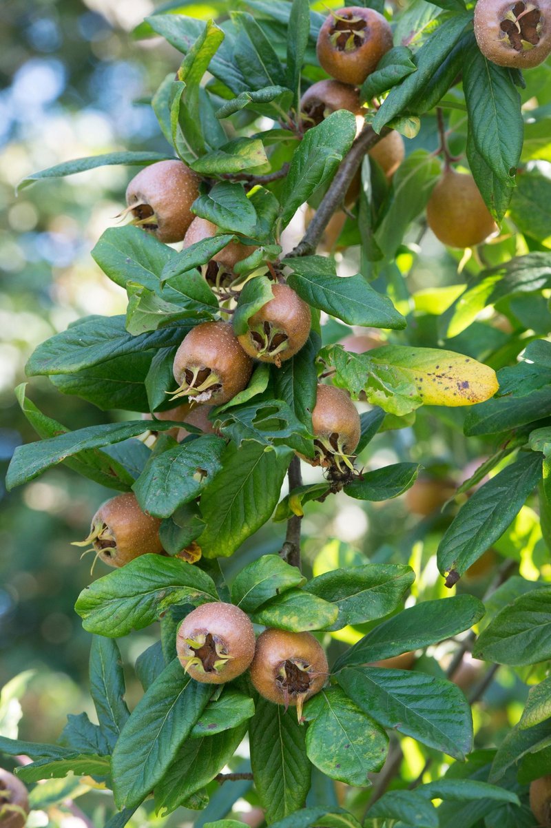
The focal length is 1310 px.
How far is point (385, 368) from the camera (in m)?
0.688
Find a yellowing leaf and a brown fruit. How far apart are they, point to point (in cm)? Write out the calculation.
Yellowing leaf: pixel (441, 375), depth ≈ 67.3 cm
Brown fruit: pixel (288, 667), depth ≈ 64.9 cm
Offset in the image plane ≈ 16.5 cm
Depth offset = 67.3 - 64.9 = 2.4 cm
Straight-line distance = √(offset in the image plane² + depth offset²) = √(16.5² + 2.4²) = 16.7 cm
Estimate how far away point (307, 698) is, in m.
0.661
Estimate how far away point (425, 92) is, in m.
0.734
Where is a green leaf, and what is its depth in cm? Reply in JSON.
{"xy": [70, 446], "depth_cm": 66.8}
